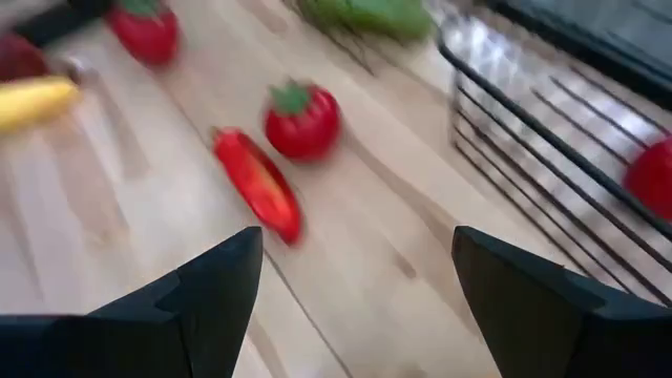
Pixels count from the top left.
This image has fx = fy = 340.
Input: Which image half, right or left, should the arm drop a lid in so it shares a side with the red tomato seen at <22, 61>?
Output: left
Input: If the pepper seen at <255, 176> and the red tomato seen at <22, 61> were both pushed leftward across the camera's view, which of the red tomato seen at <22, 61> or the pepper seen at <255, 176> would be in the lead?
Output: the red tomato
